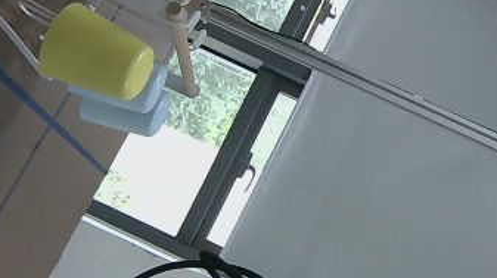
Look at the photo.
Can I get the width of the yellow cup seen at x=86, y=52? 6.5 cm
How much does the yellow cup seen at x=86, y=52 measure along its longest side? 9.8 cm
